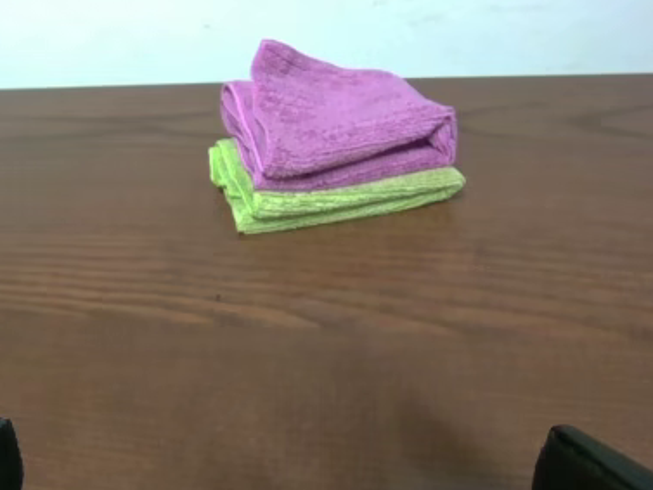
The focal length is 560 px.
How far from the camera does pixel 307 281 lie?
13.70 inches

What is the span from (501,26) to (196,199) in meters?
0.365

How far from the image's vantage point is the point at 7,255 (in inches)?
14.86

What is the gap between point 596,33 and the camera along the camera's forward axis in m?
0.582

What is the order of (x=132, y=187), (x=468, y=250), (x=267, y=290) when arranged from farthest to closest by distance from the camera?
1. (x=132, y=187)
2. (x=468, y=250)
3. (x=267, y=290)

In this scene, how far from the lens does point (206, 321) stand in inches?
12.69

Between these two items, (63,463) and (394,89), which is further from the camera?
(394,89)

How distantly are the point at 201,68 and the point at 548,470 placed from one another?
60.4 cm

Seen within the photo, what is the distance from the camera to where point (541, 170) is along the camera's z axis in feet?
1.444

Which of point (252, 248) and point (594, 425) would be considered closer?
point (594, 425)

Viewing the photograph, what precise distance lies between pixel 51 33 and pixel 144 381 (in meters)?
0.493

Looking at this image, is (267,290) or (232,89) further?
(232,89)

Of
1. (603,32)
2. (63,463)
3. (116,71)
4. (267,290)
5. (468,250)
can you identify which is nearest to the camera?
(63,463)

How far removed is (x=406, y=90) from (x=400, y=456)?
25.3 cm

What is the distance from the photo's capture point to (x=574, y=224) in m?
0.386

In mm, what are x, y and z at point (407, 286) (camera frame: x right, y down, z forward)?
(47, 25, 342)

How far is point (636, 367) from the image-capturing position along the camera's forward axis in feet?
0.955

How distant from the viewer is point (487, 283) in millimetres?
343

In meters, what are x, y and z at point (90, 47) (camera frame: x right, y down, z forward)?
(-0.266, -0.223, 0.613)

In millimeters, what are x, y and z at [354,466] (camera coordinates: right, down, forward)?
(12, 98, 250)

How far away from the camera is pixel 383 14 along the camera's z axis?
0.580 meters

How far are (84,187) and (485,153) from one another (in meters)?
0.327
